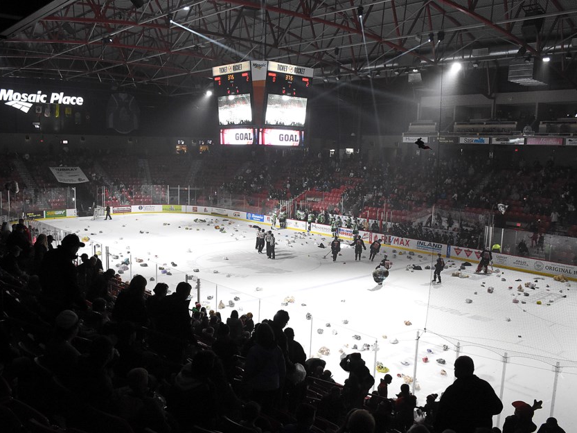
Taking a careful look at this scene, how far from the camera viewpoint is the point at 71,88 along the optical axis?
38494 mm

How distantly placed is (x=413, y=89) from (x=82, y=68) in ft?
78.5

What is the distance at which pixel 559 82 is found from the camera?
92.6ft

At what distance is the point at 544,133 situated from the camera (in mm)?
26095

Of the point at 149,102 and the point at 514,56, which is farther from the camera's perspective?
the point at 149,102

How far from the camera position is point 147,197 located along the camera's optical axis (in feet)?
125

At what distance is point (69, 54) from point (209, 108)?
15.7 metres

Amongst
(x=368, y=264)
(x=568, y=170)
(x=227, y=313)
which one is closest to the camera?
(x=227, y=313)

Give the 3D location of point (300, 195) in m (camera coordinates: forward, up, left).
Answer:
(33.46, 1.43, -0.78)

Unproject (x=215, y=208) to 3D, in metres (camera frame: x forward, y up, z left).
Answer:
(37.94, 0.63, 5.59)

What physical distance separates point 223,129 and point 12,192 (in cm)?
1523

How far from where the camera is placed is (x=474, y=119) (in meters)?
30.5

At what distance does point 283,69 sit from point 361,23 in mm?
4442

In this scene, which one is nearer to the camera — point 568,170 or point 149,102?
point 568,170

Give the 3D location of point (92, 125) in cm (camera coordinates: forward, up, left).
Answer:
(4026, 740, 1589)

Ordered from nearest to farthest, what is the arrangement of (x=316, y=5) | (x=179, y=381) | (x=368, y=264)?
(x=179, y=381)
(x=316, y=5)
(x=368, y=264)

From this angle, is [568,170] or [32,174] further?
[32,174]

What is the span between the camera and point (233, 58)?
97.9 feet

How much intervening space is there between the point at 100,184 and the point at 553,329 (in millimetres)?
32775

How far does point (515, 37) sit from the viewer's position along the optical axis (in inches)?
780

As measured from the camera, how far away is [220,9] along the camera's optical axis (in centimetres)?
2069

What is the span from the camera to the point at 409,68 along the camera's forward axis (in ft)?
97.0

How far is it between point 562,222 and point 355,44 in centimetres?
1252
